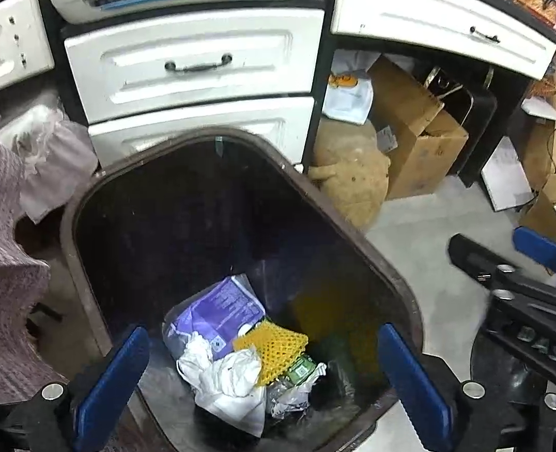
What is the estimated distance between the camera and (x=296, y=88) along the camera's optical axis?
1.839 ft

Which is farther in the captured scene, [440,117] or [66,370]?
[440,117]

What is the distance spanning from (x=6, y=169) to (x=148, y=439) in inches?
8.35

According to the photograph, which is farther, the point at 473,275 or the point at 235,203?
the point at 235,203

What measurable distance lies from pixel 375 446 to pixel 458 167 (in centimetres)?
102.3

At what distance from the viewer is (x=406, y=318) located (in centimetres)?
21.1

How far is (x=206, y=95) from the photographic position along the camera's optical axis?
1.705ft

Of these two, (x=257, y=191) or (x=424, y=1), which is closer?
(x=257, y=191)

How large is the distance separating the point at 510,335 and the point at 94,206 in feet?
1.035

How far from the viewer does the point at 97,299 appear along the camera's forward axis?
201 millimetres

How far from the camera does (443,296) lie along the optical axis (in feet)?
2.687

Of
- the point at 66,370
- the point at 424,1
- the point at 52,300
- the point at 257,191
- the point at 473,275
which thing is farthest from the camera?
the point at 52,300

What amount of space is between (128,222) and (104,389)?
0.267m

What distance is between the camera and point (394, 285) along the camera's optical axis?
0.222 metres

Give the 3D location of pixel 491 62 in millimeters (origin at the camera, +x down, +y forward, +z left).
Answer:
(-420, 591, -546)

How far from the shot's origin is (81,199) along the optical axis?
243mm

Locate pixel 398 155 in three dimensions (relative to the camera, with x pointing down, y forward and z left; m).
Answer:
(-0.215, 0.895, -0.365)

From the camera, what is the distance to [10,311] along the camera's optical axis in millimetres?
141

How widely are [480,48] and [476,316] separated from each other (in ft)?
2.411

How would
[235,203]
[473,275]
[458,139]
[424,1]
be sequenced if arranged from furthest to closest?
[458,139], [424,1], [235,203], [473,275]

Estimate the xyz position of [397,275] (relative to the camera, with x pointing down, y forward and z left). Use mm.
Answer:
(37, 226, -90)

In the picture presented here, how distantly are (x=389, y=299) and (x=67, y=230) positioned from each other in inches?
10.44

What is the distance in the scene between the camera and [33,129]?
0.412 metres
